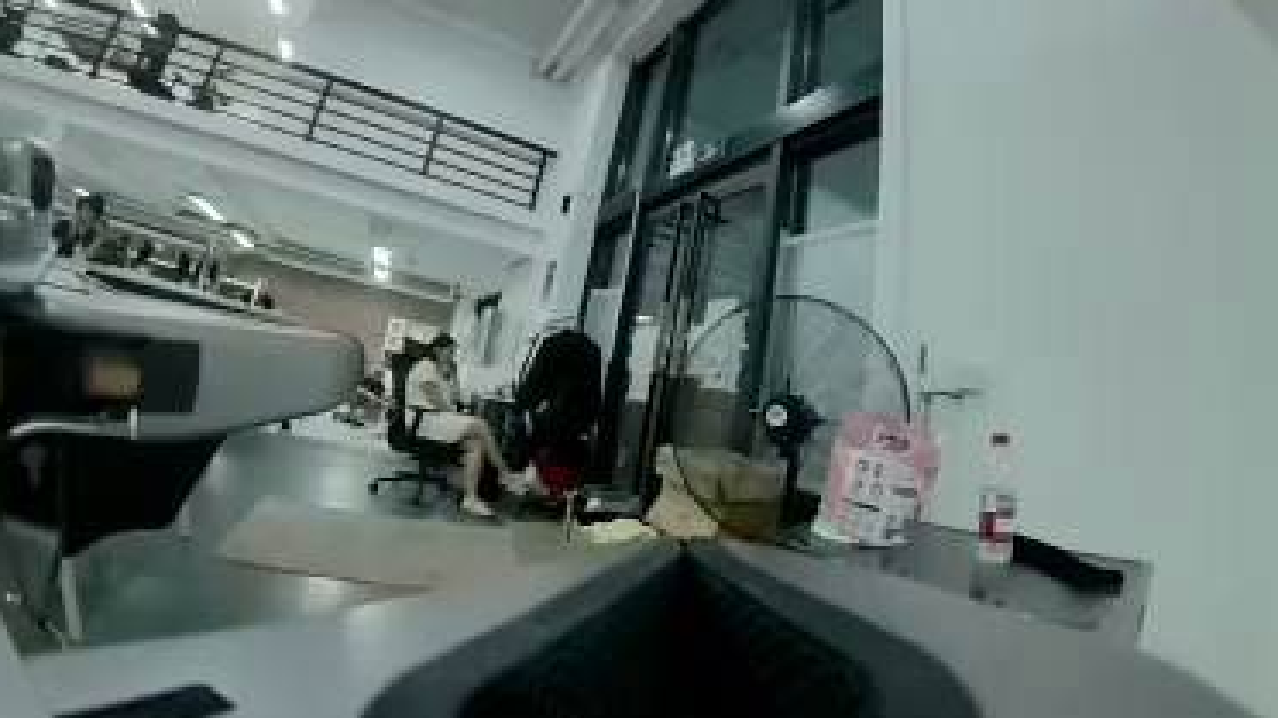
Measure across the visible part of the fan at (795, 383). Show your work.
True size ≈ 90.4 cm
Edge pixels: (690, 497), (856, 318)
Size in the image = sqrt((856 - 690)^2 + (497 - 318)^2) = 244 px
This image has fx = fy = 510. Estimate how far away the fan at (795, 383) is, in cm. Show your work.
Distance from the camera = focal length * true size / size in the image = 510 * 90.4 / 244 = 189.0 cm
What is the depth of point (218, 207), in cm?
480.3
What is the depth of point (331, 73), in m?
4.28
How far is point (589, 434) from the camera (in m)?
3.50
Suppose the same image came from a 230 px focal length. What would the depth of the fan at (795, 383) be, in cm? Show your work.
Distance from the camera = focal length * true size / size in the image = 230 * 90.4 / 244 = 85.2 cm
